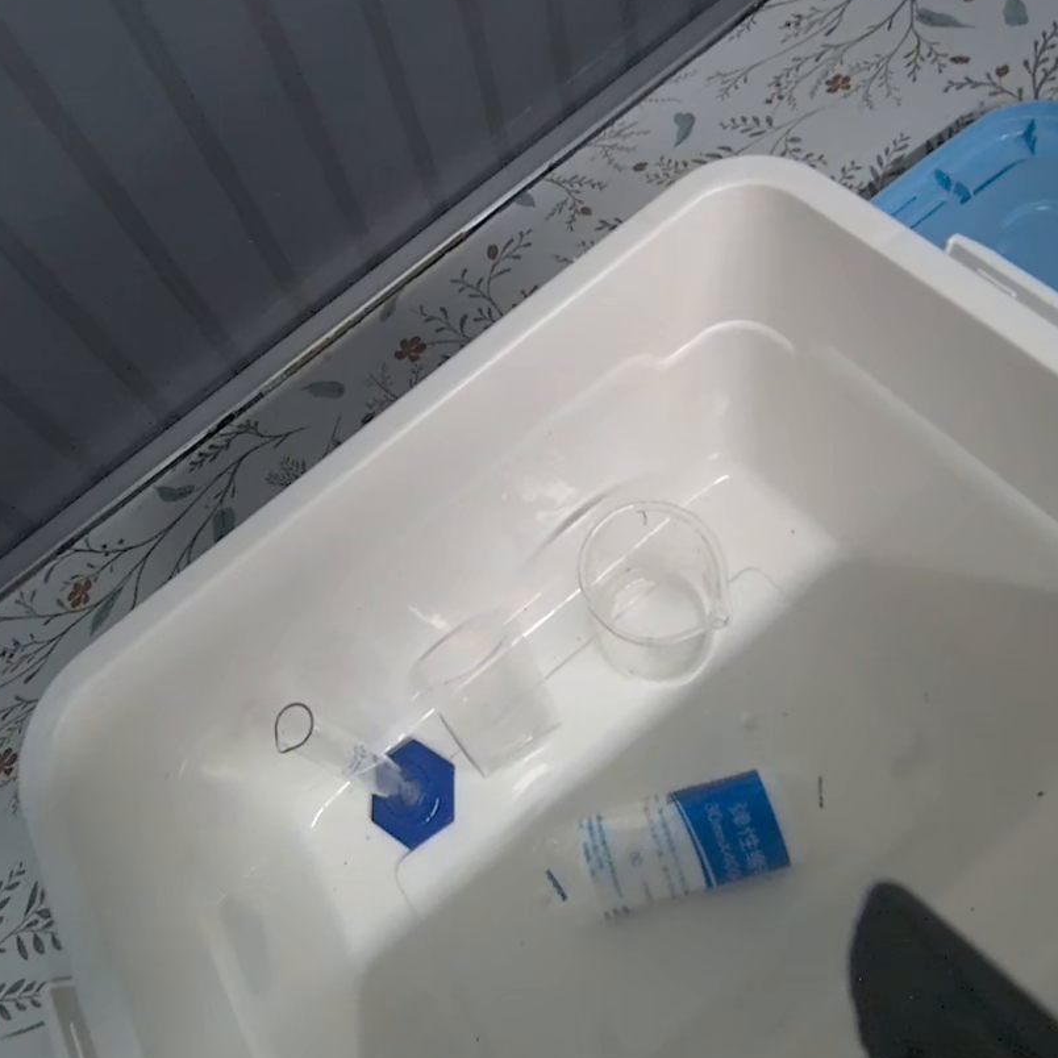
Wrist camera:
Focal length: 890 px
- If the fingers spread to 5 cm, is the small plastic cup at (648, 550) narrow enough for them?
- no
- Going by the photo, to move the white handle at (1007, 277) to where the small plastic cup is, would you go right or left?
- left
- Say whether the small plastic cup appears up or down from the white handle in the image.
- down
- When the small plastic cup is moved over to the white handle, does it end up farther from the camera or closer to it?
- closer
